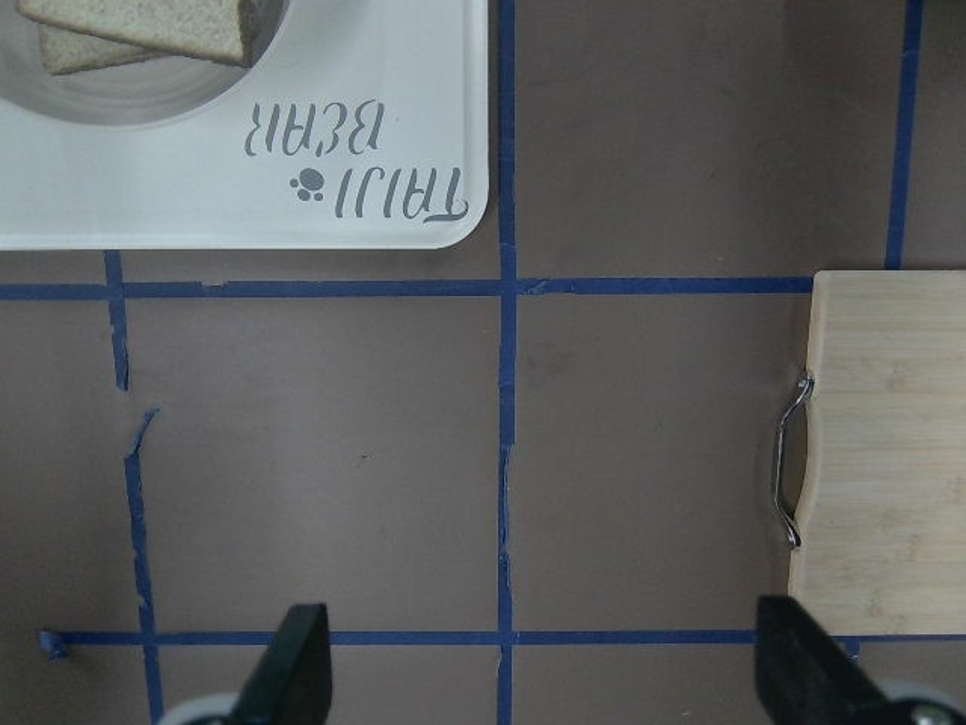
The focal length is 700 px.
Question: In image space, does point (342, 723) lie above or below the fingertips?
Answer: Point (342, 723) appears below the fingertips in the frame.

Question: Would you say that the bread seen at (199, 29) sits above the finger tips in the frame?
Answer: Yes.

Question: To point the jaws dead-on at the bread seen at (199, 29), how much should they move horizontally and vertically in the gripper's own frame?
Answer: The sideways and vertical offset from the gripper's axis to the bread seen at (199, 29) is 16.6cm to the left and 21.1cm up.

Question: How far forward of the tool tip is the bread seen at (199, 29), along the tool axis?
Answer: 23.8cm forward.

